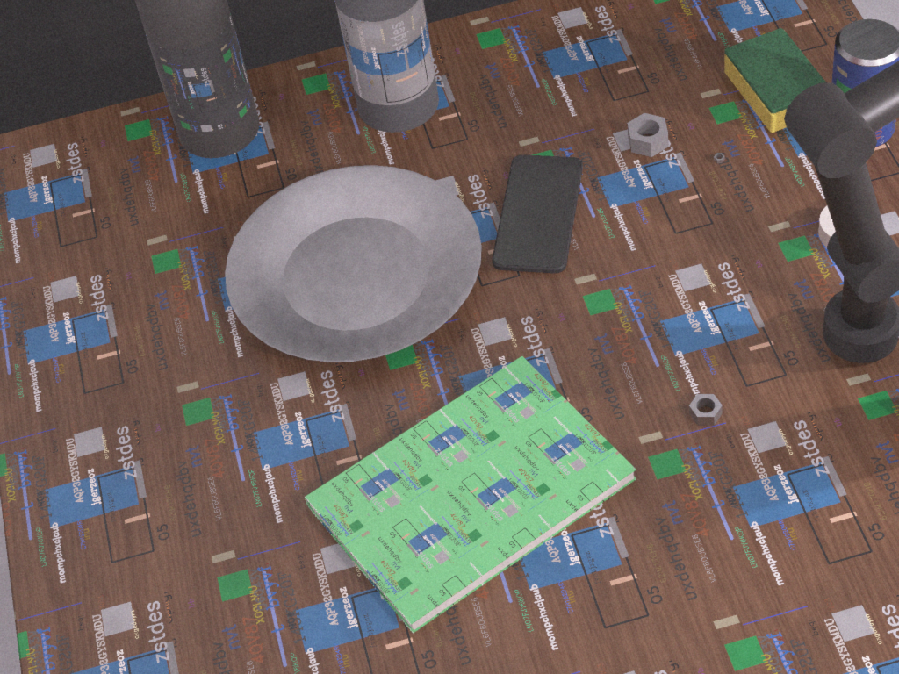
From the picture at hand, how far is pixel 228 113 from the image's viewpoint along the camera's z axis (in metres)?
1.88

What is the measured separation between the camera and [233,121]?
6.187 ft

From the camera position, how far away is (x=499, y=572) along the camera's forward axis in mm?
1561

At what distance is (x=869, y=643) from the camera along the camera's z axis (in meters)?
1.48

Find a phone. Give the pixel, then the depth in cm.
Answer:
[537,214], 180.4 cm

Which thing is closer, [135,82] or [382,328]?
[382,328]

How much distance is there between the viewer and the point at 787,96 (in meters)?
1.83

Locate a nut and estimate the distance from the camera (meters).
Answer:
(645, 127), 1.862 meters

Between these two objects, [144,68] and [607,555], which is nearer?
[607,555]

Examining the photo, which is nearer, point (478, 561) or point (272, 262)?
point (478, 561)

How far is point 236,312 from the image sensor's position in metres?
1.75

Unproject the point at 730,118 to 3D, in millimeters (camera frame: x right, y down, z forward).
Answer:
(291, -227, 1869)

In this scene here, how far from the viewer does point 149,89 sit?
2.36 meters

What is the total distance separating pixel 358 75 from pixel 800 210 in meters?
0.47

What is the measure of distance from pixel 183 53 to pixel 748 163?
0.58m

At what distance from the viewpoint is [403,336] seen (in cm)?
171.4

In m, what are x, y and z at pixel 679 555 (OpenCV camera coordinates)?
(0.197, 0.188, 1.553)

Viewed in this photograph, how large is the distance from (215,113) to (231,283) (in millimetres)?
204

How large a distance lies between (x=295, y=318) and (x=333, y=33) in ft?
2.37
